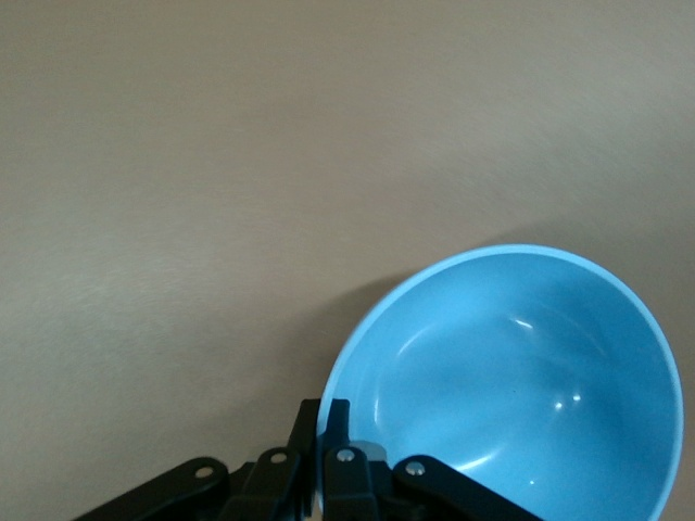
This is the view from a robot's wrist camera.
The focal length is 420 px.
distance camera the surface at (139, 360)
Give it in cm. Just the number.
20
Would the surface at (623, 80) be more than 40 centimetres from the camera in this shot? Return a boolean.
false
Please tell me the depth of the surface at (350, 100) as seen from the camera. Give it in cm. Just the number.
19
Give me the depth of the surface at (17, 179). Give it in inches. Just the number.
8
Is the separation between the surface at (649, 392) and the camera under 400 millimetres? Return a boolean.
true
